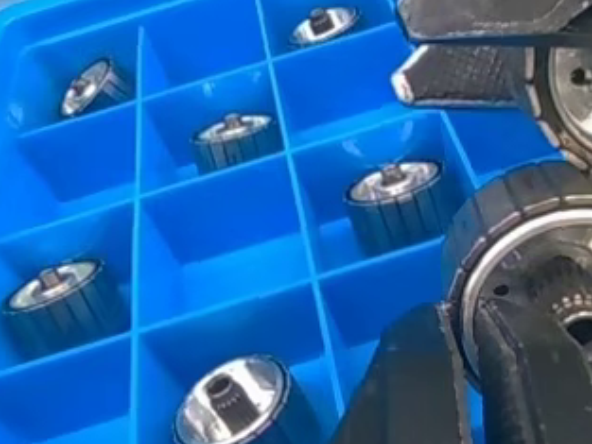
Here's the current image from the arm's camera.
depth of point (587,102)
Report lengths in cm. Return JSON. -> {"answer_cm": 11}
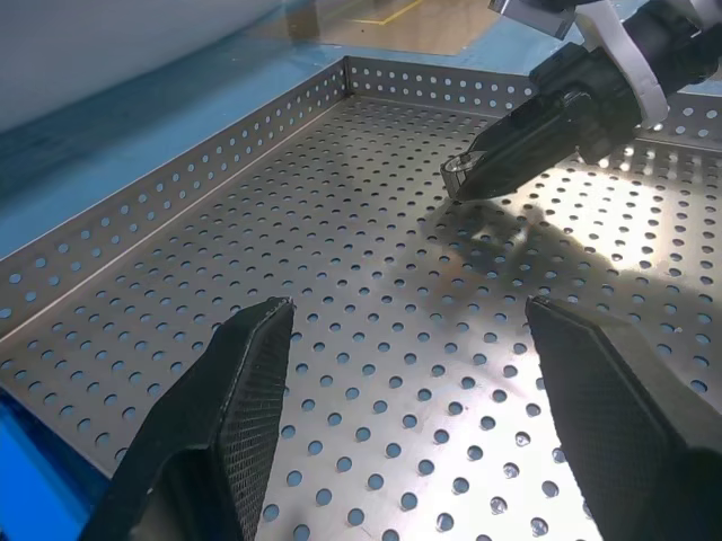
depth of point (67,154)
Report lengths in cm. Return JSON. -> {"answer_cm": 46}
